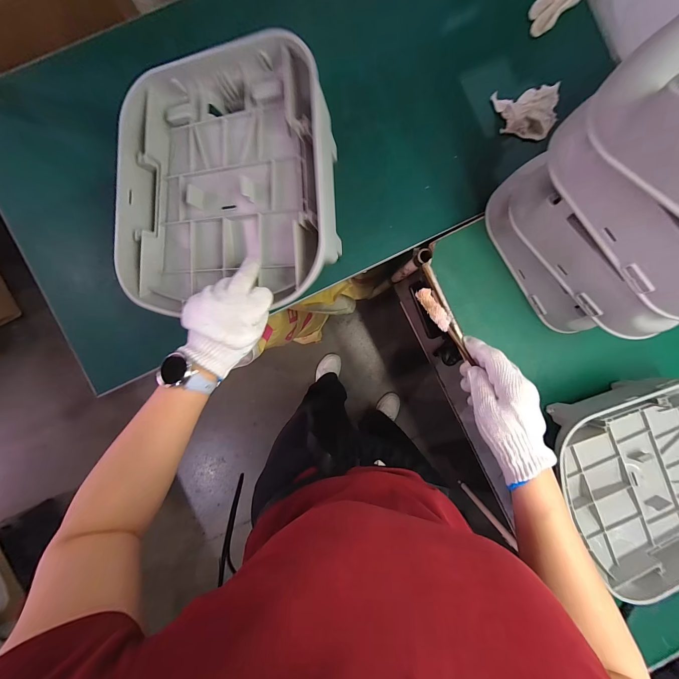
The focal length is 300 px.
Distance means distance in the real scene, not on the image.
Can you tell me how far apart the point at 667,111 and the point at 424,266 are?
1.103 ft

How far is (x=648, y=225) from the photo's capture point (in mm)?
340

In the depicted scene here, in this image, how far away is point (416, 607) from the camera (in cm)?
17.5

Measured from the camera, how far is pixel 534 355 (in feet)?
1.92

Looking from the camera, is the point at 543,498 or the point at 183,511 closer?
the point at 543,498

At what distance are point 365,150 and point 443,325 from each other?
0.42 m

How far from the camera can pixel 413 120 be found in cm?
57.3

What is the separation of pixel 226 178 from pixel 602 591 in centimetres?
62.4

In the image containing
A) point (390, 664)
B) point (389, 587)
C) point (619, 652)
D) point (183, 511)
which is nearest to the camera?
point (390, 664)

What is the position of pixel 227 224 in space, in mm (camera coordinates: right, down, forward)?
(-156, -160, 419)

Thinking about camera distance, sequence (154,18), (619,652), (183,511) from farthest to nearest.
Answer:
(183,511) > (154,18) > (619,652)

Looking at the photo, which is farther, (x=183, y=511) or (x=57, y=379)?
(x=183, y=511)

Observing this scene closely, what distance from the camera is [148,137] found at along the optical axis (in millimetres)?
426

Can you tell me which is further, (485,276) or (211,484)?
(211,484)

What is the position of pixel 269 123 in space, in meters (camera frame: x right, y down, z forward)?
(-0.091, -0.282, 0.391)

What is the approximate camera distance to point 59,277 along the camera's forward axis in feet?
1.80

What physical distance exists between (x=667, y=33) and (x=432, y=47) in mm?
363

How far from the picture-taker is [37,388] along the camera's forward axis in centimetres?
127.6

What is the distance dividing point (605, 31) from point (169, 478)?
3.563 feet

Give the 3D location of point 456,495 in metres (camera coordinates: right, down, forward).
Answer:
(0.510, 0.681, 1.307)

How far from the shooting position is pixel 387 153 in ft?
1.93

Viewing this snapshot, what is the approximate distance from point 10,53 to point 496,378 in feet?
3.87

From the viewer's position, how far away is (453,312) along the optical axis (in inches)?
22.58
